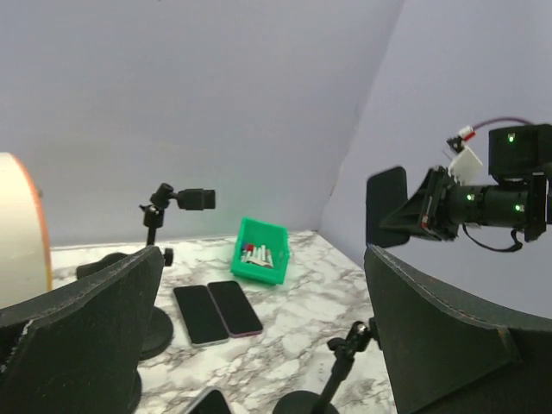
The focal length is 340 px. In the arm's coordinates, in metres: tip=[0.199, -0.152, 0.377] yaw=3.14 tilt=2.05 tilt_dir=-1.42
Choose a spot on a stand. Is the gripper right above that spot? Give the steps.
Stand: at (297, 401)
Going straight down, the gripper lands: below the picture
Offset right in the picture ≈ 0.137 m
Offset up in the picture ≈ 0.231 m
Picture right, in the arm's axes = (cos(yaw), sin(yaw)) = (cos(3.14), sin(3.14)) = (-1.000, 0.002)
Picture up, in the arm's axes = (-sin(yaw), cos(yaw)) = (-0.002, -1.000)
Move = offset right × picture right + offset up × picture up = 0.137 × (-1.000, 0.002) + 0.231 × (-0.002, -1.000) = (-0.137, -0.231) m
Goal = tip + move = (0.199, -0.152) + (-0.137, -0.231) = (0.062, -0.383) m
Length of the move = √((-0.137)² + (-0.231)²) = 0.269 m
Lined up (within 0.02 m)? 0.269 ≥ 0.02, so no
